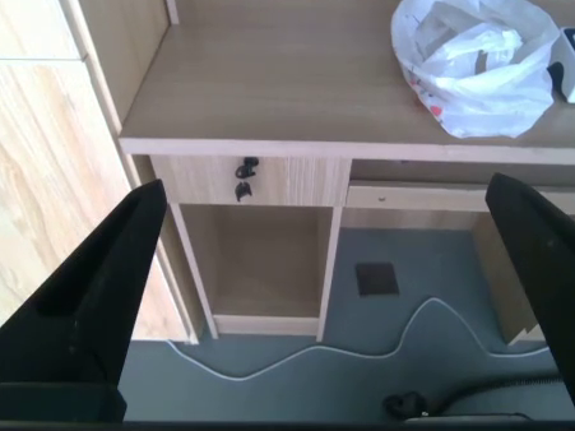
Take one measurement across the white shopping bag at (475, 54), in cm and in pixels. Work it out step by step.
True size ≈ 19.4 cm
Endpoints: (395, 54), (550, 54)
Apparent size = 550 - 395 = 155 px
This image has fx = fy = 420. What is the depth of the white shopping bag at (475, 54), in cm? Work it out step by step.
Distance from the camera = focal length * true size / apparent size = 420 * 19.4 / 155 = 52.6 cm
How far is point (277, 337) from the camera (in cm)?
103.0
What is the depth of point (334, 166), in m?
0.575
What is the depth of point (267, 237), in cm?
108.0
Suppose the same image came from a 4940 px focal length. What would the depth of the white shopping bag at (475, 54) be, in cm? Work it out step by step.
Distance from the camera = focal length * true size / apparent size = 4940 * 19.4 / 155 = 618.3 cm
